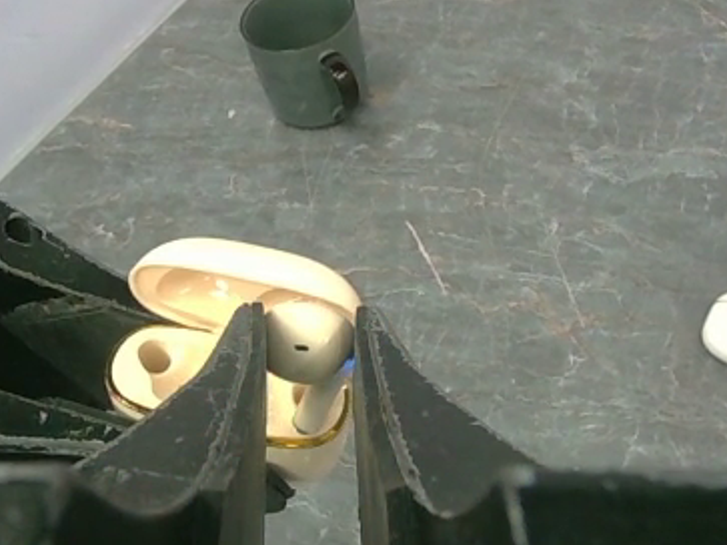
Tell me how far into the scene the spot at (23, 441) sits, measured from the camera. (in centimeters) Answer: 16.2
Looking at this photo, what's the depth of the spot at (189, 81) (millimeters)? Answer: 696
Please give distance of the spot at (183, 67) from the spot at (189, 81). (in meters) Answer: 0.023
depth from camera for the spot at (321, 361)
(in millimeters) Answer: 157
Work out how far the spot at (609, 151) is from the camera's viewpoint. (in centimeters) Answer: 56.9
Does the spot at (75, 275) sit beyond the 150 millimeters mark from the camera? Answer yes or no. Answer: yes
